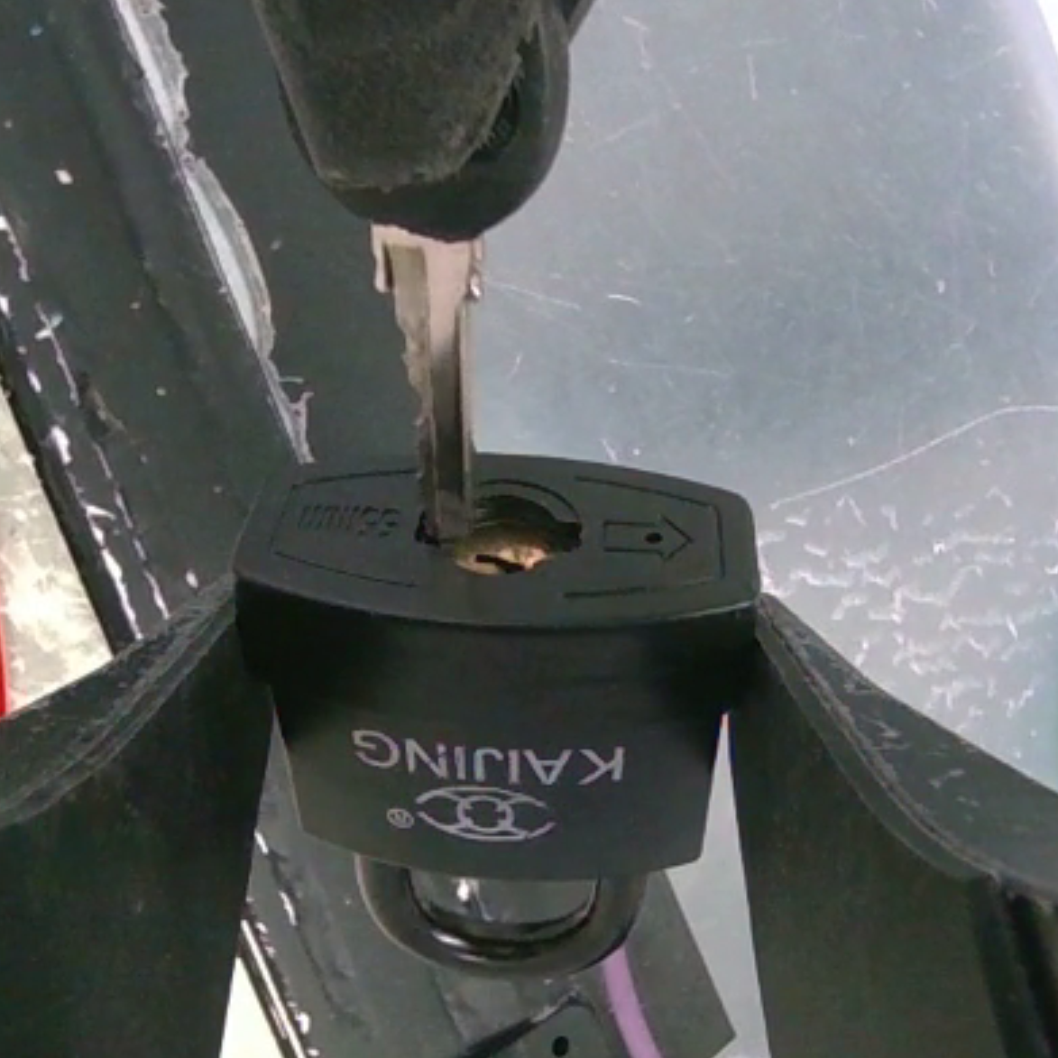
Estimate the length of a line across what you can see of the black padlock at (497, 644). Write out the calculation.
Actual size: about 5.2 cm
Edges: (497, 455), (497, 878)
Size in pixels = 878 - 455 = 423 px
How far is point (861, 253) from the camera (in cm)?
47.8
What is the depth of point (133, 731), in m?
0.093
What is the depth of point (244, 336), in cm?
34.3
